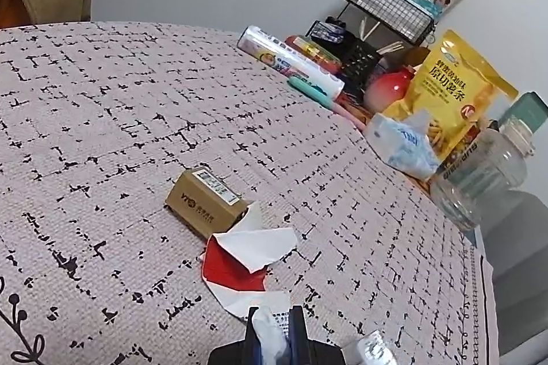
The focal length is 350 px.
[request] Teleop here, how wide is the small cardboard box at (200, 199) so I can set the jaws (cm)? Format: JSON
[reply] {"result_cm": 4.6}
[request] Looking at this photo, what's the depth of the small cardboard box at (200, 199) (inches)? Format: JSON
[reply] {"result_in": 8.7}
